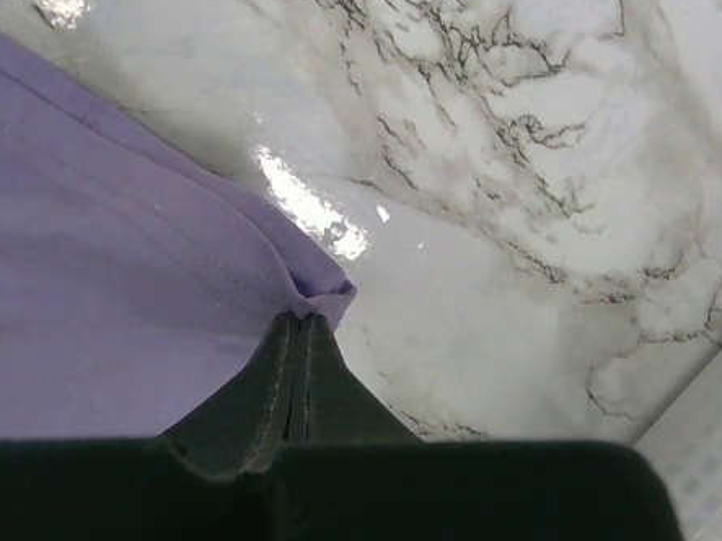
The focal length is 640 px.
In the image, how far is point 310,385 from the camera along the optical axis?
100 millimetres

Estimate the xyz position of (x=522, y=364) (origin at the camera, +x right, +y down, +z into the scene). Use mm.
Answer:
(66, 38, 269)

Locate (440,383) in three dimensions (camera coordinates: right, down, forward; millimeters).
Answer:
(32, 45, 262)

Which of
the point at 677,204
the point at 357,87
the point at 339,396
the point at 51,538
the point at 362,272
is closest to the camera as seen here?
the point at 51,538

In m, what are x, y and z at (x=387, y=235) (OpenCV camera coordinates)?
(0.009, -0.013, 0.236)

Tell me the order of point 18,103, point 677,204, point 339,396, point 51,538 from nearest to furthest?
point 51,538 → point 339,396 → point 18,103 → point 677,204

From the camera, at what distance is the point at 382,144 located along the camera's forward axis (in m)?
0.225

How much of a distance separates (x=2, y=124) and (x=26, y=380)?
8.8 centimetres

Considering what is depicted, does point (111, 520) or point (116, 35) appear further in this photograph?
point (116, 35)

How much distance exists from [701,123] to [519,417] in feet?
0.462

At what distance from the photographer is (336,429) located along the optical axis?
83 millimetres

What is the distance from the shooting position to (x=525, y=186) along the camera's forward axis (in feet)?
0.804

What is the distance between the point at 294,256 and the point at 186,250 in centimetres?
3.6

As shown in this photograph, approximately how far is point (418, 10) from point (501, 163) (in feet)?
0.208

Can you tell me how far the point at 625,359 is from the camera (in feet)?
0.928

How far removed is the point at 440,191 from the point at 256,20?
88 mm

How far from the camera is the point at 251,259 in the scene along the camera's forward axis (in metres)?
0.211

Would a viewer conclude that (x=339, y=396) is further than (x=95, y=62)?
No

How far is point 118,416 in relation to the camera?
232mm

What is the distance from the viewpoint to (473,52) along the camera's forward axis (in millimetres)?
224

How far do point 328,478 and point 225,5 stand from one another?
19.4cm

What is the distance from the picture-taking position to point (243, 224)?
8.16 inches

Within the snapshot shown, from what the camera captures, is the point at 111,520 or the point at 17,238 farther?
the point at 17,238
